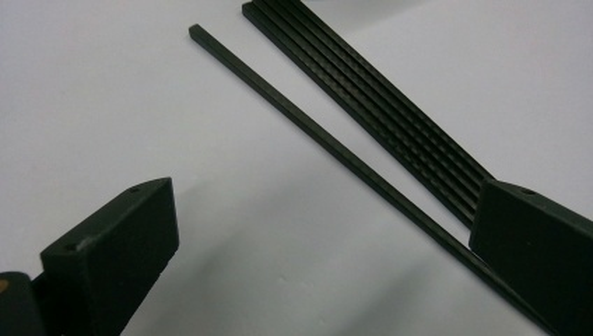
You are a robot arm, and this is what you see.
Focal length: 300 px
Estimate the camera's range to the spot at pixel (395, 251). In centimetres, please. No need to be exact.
12 cm.

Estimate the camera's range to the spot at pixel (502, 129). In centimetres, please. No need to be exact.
15 cm.

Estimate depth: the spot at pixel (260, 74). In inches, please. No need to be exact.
6 in.

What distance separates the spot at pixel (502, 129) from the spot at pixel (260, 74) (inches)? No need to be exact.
5 in.

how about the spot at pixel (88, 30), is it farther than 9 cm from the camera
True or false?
True.

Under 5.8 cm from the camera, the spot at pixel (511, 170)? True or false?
False.

